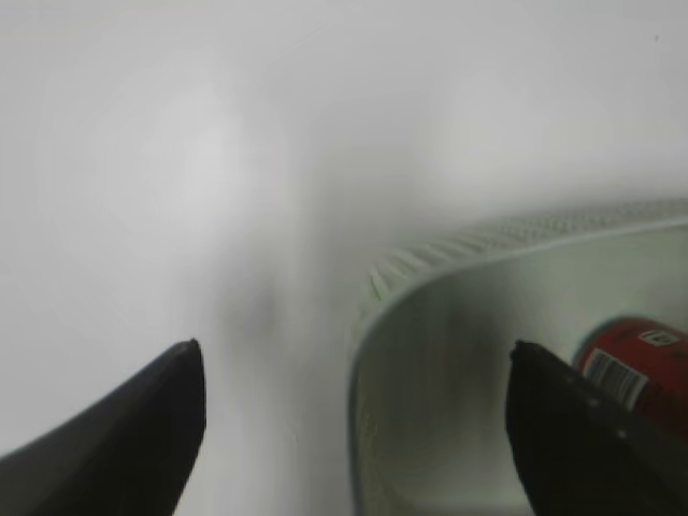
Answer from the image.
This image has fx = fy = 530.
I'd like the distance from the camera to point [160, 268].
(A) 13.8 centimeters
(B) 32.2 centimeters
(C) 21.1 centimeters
C
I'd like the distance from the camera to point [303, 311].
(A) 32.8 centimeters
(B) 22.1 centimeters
B
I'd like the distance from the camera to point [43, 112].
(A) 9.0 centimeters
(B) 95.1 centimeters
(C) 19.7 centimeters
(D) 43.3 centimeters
C
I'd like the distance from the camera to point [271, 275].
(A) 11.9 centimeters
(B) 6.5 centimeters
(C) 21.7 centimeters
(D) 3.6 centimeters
C
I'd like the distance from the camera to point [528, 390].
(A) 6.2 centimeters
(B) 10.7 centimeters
B
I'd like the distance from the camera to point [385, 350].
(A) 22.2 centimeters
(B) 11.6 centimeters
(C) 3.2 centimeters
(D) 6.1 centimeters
A
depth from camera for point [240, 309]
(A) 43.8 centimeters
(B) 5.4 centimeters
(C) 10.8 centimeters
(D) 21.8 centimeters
D
